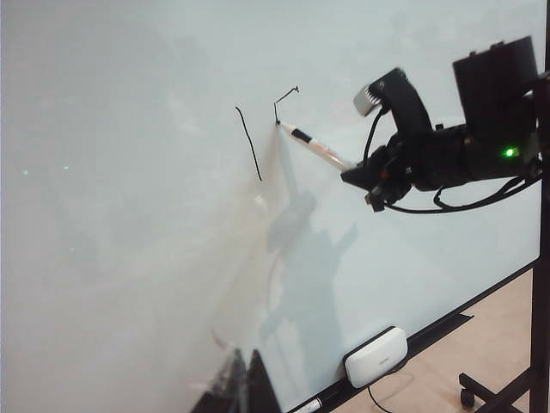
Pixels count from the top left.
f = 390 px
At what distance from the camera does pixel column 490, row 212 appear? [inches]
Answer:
Depth: 31.2 in.
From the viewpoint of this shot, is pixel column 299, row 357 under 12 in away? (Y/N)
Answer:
N
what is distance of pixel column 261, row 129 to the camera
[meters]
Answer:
0.522 m, roughly.
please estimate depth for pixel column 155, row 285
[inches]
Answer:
19.8 in or so.
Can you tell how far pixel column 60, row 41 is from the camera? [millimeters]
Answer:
It's about 398 mm away.
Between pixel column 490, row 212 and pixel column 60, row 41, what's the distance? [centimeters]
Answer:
About 77.7 cm apart.
